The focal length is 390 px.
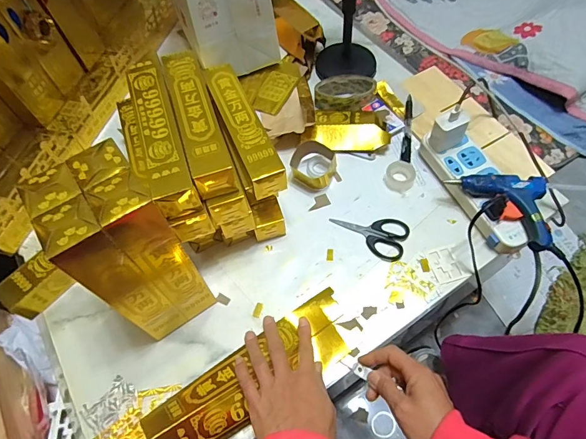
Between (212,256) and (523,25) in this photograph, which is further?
(523,25)

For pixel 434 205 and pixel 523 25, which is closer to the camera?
pixel 434 205

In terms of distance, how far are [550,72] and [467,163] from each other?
674mm

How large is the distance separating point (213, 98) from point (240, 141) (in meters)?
0.08

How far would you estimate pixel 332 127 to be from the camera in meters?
0.62

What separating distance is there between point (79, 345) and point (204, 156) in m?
0.30

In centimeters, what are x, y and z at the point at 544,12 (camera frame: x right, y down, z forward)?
(72.5, -59.7, 109.8)

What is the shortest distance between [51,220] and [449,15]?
1346mm

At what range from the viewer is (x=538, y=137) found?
984mm

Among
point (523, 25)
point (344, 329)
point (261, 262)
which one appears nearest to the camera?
point (344, 329)

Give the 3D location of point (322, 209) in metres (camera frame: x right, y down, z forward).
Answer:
(0.044, -0.015, 0.571)

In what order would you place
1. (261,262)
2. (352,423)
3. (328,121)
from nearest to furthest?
(261,262)
(328,121)
(352,423)

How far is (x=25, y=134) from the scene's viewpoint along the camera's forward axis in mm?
650

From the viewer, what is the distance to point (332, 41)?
74.4 cm

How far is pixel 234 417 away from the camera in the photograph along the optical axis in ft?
1.38

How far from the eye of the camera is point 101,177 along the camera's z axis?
0.33 meters

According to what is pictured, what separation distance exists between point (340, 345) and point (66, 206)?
32.8 cm

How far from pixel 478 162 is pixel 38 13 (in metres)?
0.66

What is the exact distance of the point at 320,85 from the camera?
0.67 meters

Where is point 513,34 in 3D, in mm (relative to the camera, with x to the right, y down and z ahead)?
(618, -519, 1072)

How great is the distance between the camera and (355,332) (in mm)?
478

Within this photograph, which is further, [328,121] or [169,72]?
[328,121]

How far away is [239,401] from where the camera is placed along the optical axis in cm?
42.5
